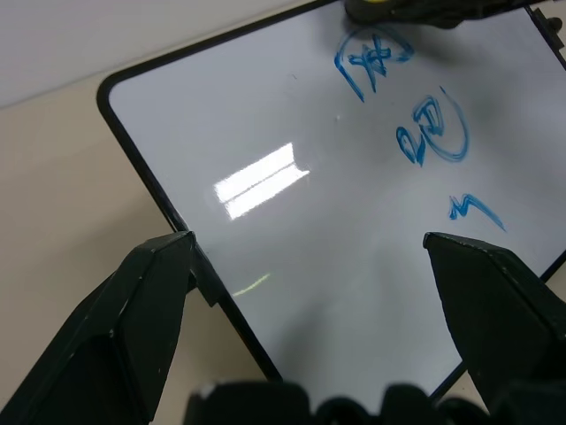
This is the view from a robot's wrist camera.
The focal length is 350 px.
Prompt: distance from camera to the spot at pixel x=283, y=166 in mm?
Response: 160 mm

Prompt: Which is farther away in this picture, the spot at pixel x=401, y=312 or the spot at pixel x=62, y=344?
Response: the spot at pixel x=401, y=312

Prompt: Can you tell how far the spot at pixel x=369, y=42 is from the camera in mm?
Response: 191 mm

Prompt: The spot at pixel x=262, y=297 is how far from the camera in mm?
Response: 145 mm

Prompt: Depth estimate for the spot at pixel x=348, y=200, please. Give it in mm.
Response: 167 mm

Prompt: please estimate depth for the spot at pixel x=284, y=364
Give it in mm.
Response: 142 mm

